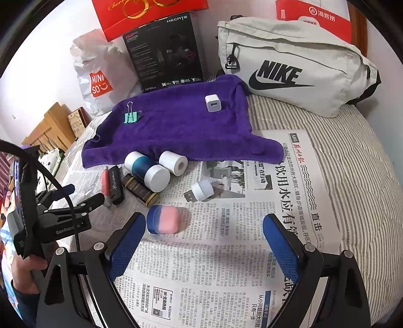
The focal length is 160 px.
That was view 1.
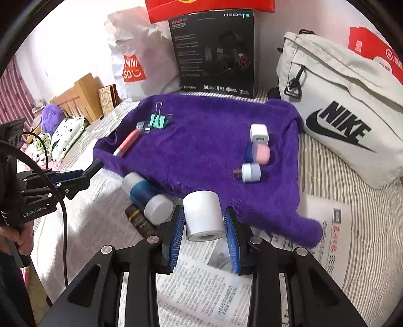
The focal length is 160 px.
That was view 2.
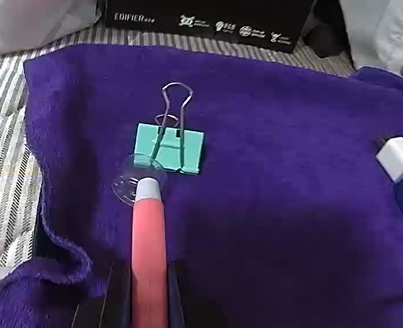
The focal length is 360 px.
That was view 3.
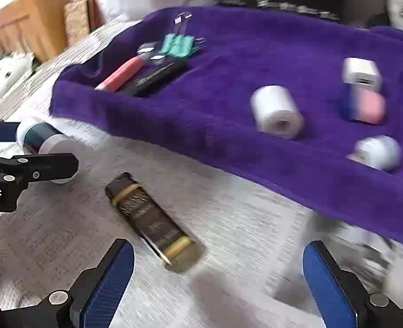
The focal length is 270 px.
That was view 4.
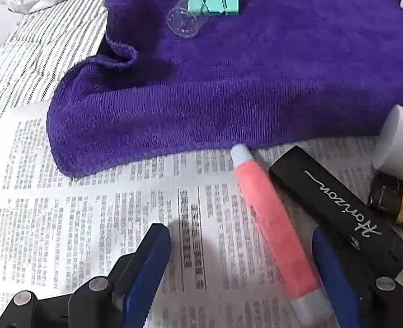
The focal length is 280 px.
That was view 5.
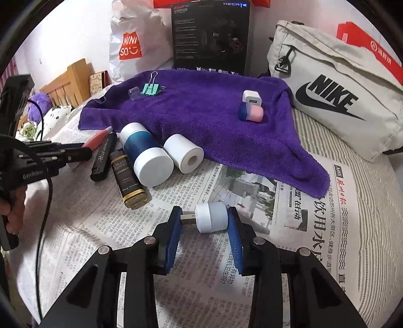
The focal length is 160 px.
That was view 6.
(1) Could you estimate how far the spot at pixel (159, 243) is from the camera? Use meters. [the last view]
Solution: Approximately 0.074 metres.
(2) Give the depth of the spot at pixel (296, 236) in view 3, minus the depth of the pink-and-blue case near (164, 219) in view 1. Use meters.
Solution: 0.050 metres.
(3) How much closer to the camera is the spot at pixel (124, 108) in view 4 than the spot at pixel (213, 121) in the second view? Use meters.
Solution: 0.091 metres.
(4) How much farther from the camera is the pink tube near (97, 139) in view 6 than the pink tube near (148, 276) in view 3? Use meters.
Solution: 0.072 metres.
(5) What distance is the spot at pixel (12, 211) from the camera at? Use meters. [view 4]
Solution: Approximately 0.128 metres.
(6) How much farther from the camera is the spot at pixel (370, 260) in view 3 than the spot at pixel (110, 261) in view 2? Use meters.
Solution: 0.165 metres.
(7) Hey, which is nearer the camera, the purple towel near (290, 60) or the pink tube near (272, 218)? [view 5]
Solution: The pink tube.
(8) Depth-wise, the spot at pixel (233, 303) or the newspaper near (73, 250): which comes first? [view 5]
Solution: The spot at pixel (233, 303).
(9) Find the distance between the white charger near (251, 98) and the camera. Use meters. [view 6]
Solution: Approximately 0.217 metres.
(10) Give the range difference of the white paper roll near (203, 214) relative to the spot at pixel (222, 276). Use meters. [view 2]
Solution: Approximately -0.035 metres.
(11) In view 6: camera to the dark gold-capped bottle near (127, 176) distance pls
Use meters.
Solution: Approximately 0.142 metres.
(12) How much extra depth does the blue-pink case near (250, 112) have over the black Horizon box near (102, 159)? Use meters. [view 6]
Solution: Approximately 0.041 metres.
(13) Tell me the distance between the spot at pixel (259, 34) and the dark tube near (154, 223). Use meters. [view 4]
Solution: Approximately 0.256 metres.
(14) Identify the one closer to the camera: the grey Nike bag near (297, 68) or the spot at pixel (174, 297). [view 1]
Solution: The spot at pixel (174, 297).
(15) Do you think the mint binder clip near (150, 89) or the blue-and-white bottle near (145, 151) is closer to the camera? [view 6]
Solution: The blue-and-white bottle.
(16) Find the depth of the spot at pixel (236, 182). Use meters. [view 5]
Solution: Approximately 0.137 metres.
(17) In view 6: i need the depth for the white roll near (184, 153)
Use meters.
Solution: Approximately 0.137 metres.
